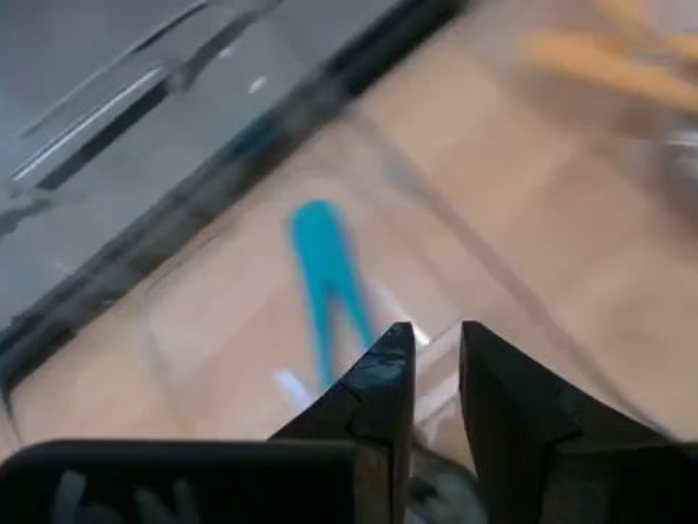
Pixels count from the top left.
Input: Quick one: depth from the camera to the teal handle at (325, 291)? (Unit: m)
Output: ~0.237 meters
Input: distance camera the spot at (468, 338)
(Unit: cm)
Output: ~9.4 centimeters
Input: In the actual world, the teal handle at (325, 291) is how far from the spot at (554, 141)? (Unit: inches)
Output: ~5.5 inches
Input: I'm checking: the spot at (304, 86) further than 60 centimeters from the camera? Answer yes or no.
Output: no
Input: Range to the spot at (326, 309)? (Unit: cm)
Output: ~23.4 centimeters
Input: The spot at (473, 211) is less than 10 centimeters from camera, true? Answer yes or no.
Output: no
